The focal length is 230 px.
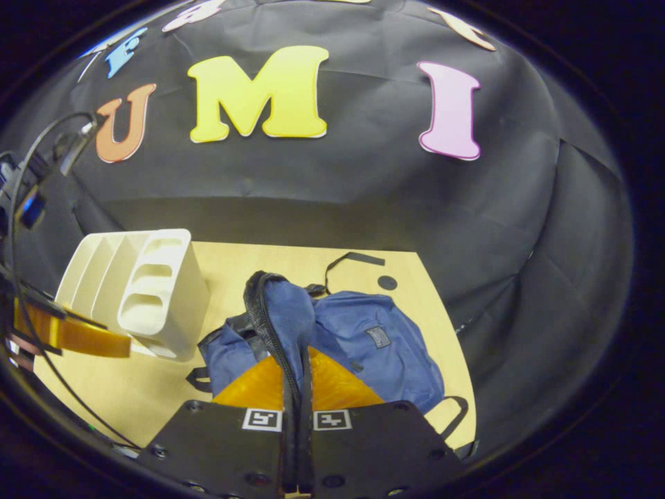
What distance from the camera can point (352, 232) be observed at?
65.3 cm

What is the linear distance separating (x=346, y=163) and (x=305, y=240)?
0.937 ft

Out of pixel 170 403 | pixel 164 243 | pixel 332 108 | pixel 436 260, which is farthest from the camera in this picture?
pixel 436 260

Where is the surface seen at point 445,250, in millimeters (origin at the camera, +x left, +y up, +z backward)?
(-356, 5, -661)

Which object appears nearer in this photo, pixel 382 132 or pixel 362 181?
pixel 382 132

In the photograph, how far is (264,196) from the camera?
564 mm

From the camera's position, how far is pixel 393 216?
0.610 metres

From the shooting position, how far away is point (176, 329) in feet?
0.966

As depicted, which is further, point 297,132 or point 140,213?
point 140,213

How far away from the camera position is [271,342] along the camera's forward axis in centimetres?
11.7

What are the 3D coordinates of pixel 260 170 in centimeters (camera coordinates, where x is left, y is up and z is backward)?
(17.2, 23.3, -53.0)

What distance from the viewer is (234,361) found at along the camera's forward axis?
314 millimetres

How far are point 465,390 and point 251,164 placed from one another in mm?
771

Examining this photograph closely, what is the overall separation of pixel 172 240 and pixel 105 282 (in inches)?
7.37

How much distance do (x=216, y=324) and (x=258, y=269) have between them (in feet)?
0.704

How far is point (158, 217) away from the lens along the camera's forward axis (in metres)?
0.600

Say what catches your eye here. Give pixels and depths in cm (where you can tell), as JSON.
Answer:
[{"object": "bag", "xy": [372, 343]}, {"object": "small dark disc", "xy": [387, 282], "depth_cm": 60.0}]

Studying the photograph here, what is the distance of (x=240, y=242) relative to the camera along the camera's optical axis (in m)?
0.686
